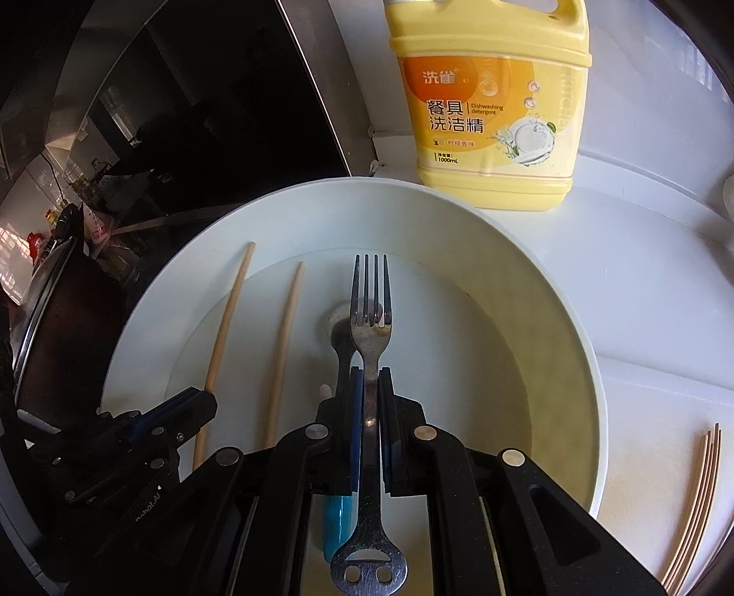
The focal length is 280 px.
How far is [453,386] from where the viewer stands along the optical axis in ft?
0.45

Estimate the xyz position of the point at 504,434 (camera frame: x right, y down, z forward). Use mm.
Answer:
(67, 60, 119)

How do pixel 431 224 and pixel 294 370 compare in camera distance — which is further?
pixel 294 370

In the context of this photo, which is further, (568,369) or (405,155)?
(405,155)

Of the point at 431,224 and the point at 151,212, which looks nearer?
the point at 431,224

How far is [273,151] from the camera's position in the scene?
0.23 meters

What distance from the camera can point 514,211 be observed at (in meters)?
0.21

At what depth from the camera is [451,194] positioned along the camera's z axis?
0.699 ft

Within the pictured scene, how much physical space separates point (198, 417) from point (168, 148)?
0.33 metres

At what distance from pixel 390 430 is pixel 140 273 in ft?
1.09

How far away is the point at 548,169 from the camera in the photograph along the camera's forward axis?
16.1cm

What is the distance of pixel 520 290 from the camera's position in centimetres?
11.2

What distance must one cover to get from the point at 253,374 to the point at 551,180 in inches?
10.25

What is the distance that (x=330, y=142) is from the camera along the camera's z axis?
210 millimetres

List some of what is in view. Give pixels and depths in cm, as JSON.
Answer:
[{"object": "spoon", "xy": [342, 342], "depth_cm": 15.1}]

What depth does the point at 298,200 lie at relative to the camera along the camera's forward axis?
6.73 inches

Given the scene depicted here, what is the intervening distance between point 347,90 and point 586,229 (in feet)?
0.82

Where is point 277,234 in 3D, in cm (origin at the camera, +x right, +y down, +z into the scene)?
(-6.6, -5.7, 19.3)
